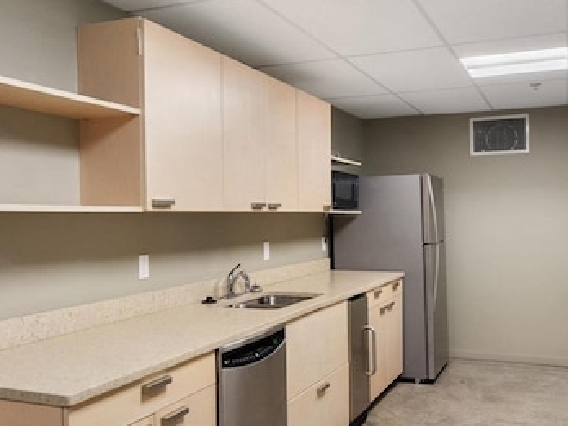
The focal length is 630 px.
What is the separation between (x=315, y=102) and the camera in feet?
14.0

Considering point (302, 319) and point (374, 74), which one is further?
point (374, 74)

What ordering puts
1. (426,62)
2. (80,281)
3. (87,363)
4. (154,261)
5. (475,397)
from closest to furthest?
(87,363), (80,281), (154,261), (426,62), (475,397)

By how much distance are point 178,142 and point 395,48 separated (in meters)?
1.47

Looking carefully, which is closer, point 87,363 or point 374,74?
point 87,363

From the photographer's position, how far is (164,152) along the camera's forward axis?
2612 mm

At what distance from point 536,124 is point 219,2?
12.6 feet

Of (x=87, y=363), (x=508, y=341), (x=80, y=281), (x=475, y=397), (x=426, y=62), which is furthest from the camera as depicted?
(x=508, y=341)

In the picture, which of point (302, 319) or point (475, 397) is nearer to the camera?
point (302, 319)

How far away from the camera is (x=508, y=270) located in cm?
570

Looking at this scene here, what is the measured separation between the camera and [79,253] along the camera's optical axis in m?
2.58

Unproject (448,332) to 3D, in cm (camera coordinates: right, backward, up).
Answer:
(149, -570, -108)

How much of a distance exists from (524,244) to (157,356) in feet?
14.5

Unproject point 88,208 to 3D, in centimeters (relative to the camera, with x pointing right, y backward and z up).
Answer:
(-68, -219, 2)

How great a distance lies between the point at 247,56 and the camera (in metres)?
3.67

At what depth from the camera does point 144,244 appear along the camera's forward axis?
2975mm

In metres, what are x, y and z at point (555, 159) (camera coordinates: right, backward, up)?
(2.40, -5.54, 0.48)

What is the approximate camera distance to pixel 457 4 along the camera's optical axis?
2.79 metres

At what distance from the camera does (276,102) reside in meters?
3.68

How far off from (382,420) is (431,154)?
2743 millimetres

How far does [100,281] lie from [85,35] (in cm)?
103

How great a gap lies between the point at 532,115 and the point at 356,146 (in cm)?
160

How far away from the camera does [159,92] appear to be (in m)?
2.59
